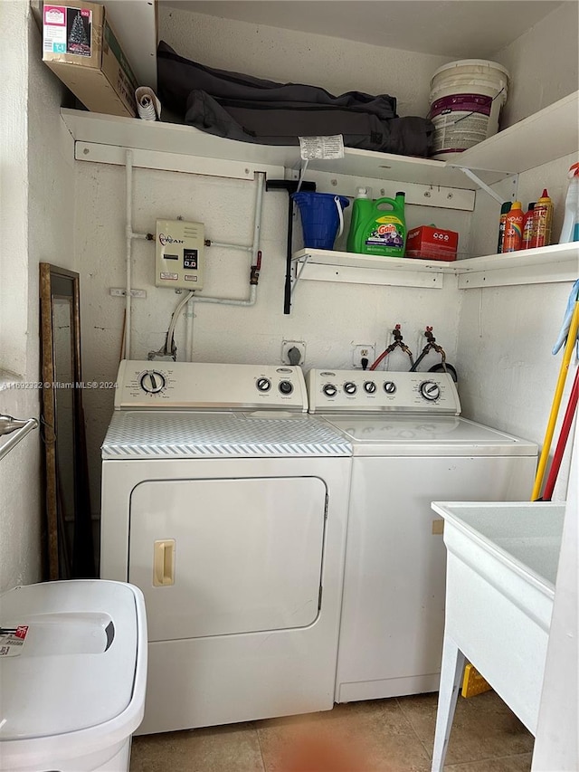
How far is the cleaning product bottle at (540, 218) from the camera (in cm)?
187.7
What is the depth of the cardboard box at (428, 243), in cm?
229.1
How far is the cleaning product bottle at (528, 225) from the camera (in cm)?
192.6
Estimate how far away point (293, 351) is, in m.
2.412
